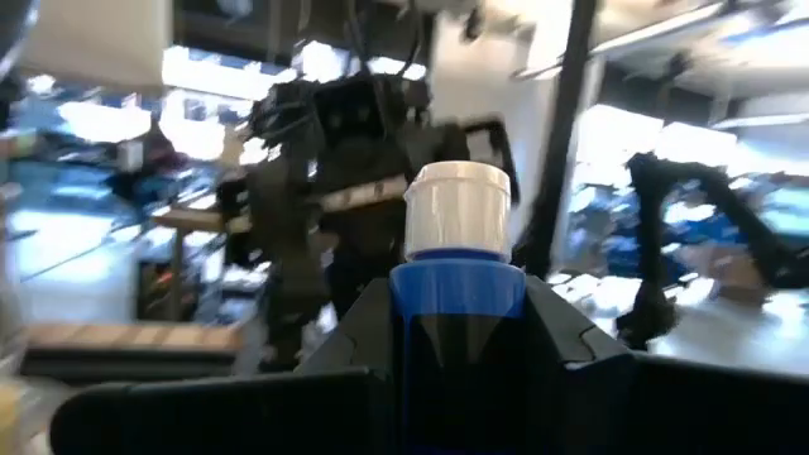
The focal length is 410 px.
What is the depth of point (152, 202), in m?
3.65
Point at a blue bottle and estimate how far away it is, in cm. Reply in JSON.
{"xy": [459, 286], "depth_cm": 8.7}
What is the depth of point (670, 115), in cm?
477.7
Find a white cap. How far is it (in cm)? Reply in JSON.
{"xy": [459, 191], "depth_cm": 9.4}
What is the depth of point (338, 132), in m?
0.27
